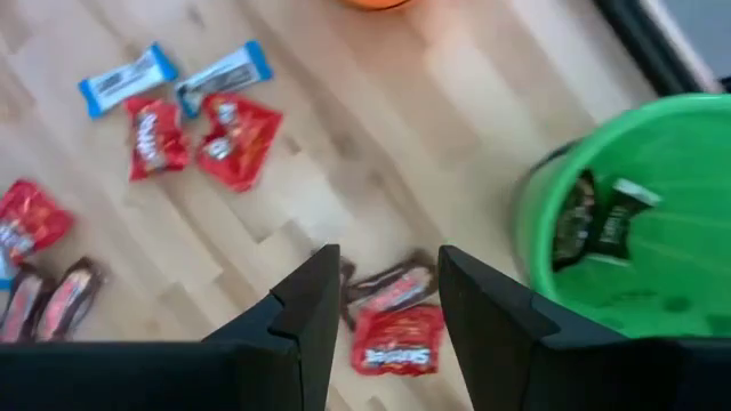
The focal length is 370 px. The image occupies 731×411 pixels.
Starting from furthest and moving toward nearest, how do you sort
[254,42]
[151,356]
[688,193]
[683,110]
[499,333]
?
[254,42]
[688,193]
[683,110]
[499,333]
[151,356]

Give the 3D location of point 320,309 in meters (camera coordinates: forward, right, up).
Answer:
(0.070, -0.008, -0.020)

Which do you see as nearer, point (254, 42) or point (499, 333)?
point (499, 333)

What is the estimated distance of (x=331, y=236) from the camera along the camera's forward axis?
345 mm

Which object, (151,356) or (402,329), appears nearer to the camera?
(151,356)

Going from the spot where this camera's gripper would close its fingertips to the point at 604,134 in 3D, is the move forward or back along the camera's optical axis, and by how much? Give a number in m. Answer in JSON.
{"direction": "forward", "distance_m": 0.083}

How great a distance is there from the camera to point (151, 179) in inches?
13.86

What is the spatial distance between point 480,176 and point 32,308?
17.23 inches

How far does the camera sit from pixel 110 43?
34.2 cm

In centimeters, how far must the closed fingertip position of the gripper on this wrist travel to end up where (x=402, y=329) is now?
24.8

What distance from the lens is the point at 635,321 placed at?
260mm

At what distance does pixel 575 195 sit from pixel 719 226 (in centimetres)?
8.8

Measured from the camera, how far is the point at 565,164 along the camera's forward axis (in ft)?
0.648

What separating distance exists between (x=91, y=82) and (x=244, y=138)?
0.156m

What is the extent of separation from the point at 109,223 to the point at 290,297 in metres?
0.370

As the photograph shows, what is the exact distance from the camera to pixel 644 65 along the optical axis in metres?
0.305

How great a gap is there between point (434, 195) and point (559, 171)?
143 millimetres

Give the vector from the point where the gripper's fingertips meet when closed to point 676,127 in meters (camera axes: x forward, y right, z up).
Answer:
(0.105, 0.171, 0.063)

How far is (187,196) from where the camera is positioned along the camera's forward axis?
351 millimetres

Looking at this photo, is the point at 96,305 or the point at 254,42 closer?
the point at 254,42

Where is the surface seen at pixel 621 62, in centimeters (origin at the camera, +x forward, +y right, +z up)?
(31.3, 22.0, 12.0)

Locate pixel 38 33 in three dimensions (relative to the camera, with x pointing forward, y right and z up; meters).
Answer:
(0.346, -0.305, 0.159)

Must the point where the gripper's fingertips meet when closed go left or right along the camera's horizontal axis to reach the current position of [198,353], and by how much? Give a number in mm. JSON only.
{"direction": "left", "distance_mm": 26}

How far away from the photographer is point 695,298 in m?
0.253

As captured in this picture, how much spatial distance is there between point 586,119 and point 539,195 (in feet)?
0.510

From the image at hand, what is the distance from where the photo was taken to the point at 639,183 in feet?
0.982

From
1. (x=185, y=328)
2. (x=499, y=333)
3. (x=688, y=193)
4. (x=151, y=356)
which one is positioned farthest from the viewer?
(x=185, y=328)
